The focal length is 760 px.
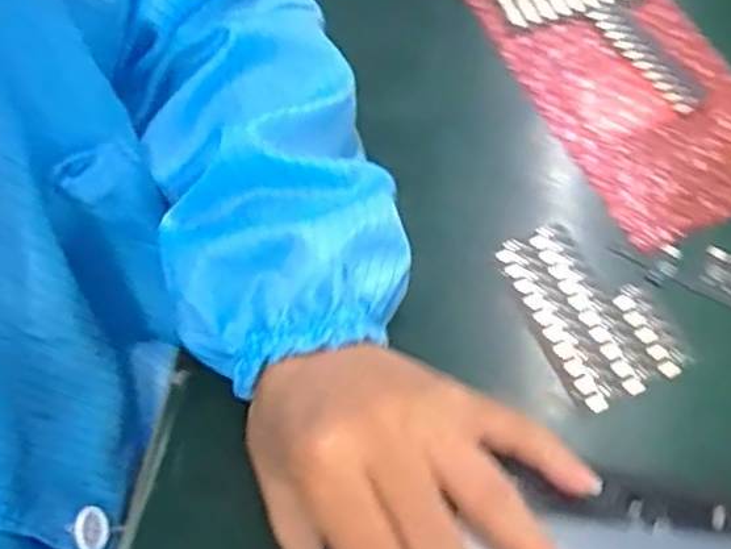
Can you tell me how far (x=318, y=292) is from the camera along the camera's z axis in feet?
0.986

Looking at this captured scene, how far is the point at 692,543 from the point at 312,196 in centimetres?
20.5

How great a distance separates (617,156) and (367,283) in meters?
0.181

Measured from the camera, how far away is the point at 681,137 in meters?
0.406

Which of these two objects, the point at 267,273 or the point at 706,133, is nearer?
the point at 267,273

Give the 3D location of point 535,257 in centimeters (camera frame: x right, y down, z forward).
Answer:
(8.7, -0.9, 38.1)

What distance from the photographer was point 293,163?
32.1 cm

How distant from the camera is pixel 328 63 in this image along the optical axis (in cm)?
36.1

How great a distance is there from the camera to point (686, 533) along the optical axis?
0.264 m

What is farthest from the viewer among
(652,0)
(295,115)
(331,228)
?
(652,0)

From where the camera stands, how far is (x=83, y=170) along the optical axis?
315 mm

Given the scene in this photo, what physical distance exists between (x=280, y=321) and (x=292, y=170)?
64 millimetres

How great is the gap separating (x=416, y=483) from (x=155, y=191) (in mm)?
181

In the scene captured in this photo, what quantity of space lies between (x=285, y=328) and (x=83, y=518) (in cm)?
13.2

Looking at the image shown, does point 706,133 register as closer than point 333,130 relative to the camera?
No

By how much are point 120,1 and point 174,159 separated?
0.216 feet

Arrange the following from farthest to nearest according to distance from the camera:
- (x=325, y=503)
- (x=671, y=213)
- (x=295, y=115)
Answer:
(x=671, y=213), (x=295, y=115), (x=325, y=503)

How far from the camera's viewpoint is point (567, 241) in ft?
1.263

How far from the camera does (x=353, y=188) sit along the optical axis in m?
0.329

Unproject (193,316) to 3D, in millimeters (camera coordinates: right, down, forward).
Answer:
(-66, 17, 313)

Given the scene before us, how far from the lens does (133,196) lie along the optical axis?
1.125 feet

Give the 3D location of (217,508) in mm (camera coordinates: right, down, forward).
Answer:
(-109, 176, 590)

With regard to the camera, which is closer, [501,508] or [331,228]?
[501,508]
